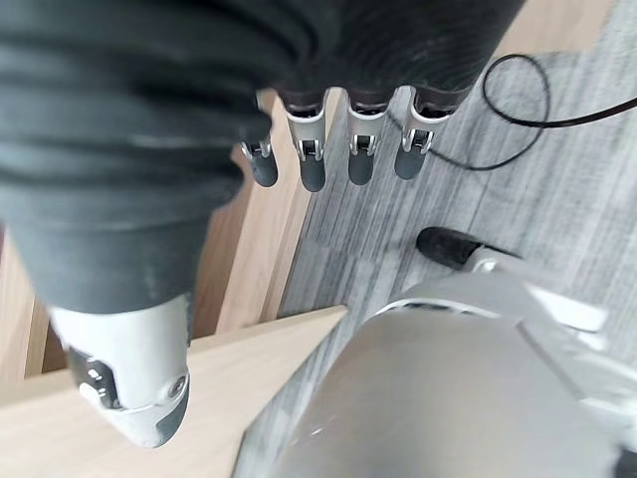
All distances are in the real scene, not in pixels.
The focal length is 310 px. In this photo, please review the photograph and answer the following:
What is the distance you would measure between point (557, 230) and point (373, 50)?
0.608 m

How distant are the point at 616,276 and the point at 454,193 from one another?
271mm

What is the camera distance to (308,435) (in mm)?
120

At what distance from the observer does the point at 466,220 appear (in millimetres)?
581

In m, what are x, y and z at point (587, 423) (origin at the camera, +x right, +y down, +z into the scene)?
(0.097, 0.058, 0.107)

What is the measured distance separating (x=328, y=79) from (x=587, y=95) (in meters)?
0.660

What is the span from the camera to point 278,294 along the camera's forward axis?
738 mm

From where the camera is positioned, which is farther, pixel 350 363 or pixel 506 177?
pixel 506 177

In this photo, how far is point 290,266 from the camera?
2.453 feet

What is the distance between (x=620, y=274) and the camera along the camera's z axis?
483mm

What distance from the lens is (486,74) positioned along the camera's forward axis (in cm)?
57.3

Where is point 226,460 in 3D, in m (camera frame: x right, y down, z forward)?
(-0.171, 0.465, 0.714)

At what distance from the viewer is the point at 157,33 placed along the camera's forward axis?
3.8cm

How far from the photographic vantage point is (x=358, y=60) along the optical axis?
68mm

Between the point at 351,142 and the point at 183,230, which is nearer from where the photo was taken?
the point at 183,230

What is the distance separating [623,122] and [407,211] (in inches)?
13.57

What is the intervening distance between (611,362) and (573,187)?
491 millimetres

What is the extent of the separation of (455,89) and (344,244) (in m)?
0.601

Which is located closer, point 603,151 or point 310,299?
point 603,151

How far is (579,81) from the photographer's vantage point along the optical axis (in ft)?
1.673

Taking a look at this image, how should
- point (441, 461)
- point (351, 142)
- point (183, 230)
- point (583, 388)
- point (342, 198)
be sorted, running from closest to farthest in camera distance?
point (183, 230) → point (441, 461) → point (583, 388) → point (351, 142) → point (342, 198)

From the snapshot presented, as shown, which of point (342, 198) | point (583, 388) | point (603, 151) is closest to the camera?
point (583, 388)

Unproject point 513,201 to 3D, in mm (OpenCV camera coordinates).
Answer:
(363, -89, 549)
